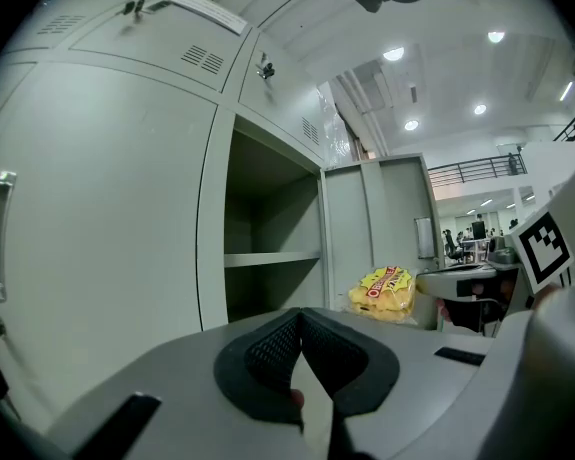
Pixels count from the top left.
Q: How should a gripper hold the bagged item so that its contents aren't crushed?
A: Gently, with a light grip
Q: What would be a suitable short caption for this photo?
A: Gripper facing an open metal cabinet
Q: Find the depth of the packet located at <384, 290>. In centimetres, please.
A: 14.1 centimetres
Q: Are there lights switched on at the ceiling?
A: Yes, several are on
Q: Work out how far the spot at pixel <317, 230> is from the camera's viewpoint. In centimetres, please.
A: 41.0 centimetres
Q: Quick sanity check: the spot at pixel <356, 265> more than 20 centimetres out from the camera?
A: yes
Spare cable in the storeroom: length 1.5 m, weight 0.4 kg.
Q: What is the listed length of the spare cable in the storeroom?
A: The spare cable is listed as 1.5 m long.
